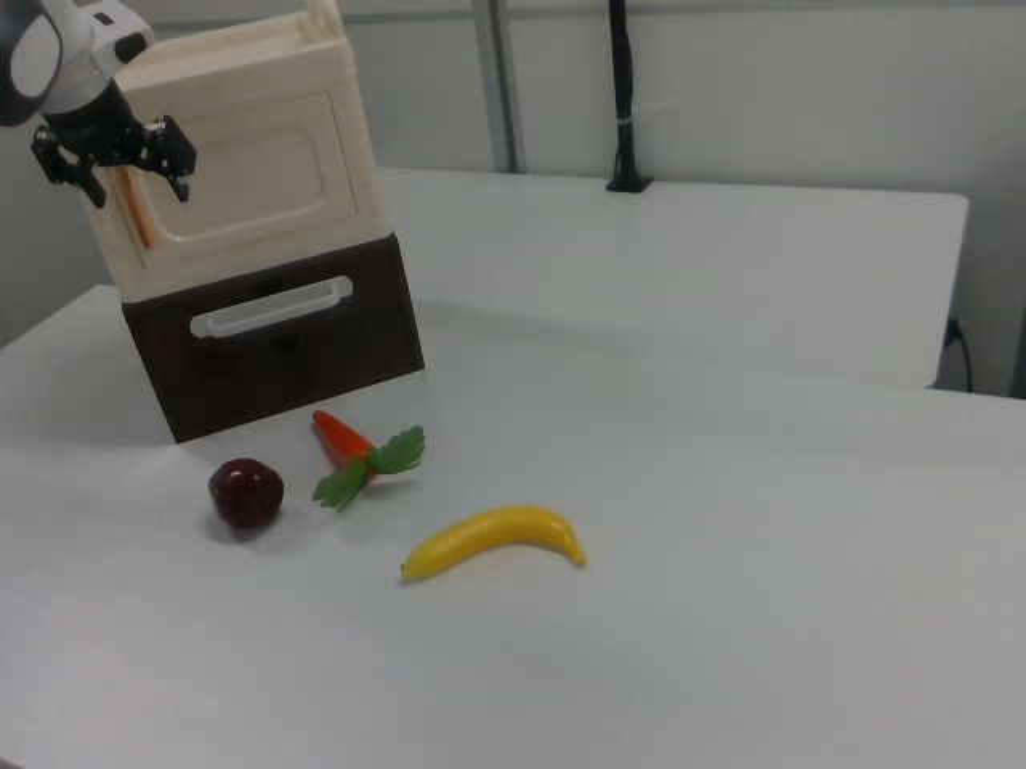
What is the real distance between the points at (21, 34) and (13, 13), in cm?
1.8
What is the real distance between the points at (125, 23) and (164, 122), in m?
0.101
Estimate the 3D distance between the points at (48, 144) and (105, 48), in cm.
15.3
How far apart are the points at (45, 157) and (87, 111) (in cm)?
11.2
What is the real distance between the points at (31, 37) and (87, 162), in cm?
22.7
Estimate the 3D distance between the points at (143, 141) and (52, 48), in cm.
18.0
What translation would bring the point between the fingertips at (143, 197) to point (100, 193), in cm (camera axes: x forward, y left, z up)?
-0.6, 4.5, 0.4
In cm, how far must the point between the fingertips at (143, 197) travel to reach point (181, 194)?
5.1
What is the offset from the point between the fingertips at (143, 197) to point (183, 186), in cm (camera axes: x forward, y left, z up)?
-2.4, -5.2, 0.7
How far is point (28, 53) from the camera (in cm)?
76.7
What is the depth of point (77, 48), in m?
0.853
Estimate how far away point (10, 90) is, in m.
0.759
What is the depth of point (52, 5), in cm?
81.1
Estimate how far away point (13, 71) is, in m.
0.755
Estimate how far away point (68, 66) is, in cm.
85.3
